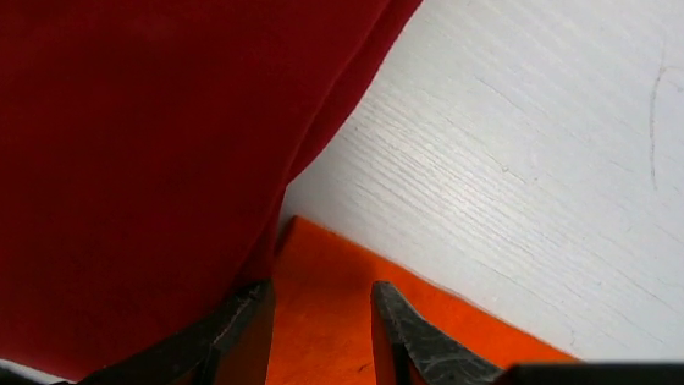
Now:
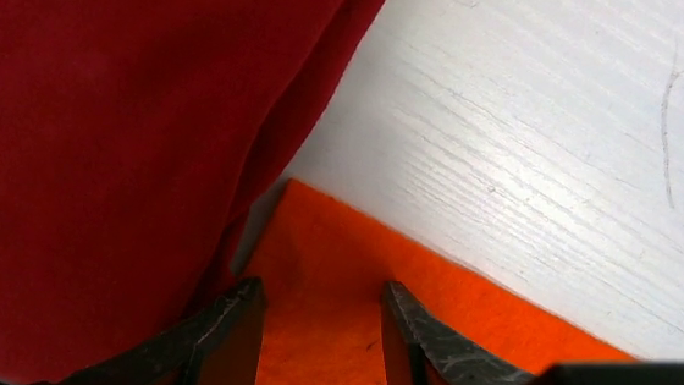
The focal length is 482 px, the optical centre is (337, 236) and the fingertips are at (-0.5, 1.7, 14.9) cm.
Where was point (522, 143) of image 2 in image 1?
[533, 127]
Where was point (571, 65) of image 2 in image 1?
[578, 56]
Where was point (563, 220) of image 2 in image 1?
[562, 199]
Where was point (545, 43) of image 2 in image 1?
[557, 35]
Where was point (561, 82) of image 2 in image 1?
[569, 72]
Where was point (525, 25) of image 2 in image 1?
[542, 17]
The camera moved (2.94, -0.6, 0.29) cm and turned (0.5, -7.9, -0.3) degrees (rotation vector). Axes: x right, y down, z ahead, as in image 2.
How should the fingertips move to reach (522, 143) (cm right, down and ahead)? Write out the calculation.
Match in image 1: (533, 127)
Lens distortion: small
Without the rotation = (533, 127) rotated by (-0.5, 7.9, 0.3) degrees = (616, 125)
Disparity in x = 616 − 522 = 94 px
Pixels from centre = 616 − 337 = 279 px
Depth = (focal length × move right − pixels from centre × move ahead) / disparity = (482 × 2.94 − 279 × 0.29) / 94 = (1417.08 − 80.91) / 94 = 1336.17 / 94 = 14.2 cm
Right of the camera = (x − centre x) × depth / focal length = (522 − 337) × 14.2 / 482 = 5.5 cm
Down from the camera = (y − centre y) × depth / focal length = (143 − 236) × 14.2 / 482 = -2.7 cm
From the fingertips = (right, down, depth) − fingertips = (5.5, -2.7, 14.2) − (-0.5, 1.7, 14.9) = (6.0, -4.4, -0.7) cm
Between the fingers? no
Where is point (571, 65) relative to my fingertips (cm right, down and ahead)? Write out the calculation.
Match in image 1: (578, 56)
Lens distortion: small
Without the rotation = (578, 56) rotated by (-0.5, 7.9, 0.3) degrees = (668, 47)
Disparity in x = 668 − 571 = 97 px
Pixels from centre = 668 − 337 = 331 px
Depth = (focal length × move right − pixels from centre × move ahead) / disparity = (482 × 2.94 − 331 × 0.29) / 97 = (1417.08 − 95.99) / 97 = 1321.09 / 97 = 13.6 cm
Right of the camera = (x − centre x) × depth / focal length = (571 − 337) × 13.6 / 482 = 6.6 cm
Down from the camera = (y − centre y) × depth / focal length = (65 − 236) × 13.6 / 482 = -4.8 cm
From the fingertips = (right, down, depth) − fingertips = (6.6, -4.8, 13.6) − (-0.5, 1.7, 14.9) = (7.1, -6.5, -1.3) cm
Between the fingers? no
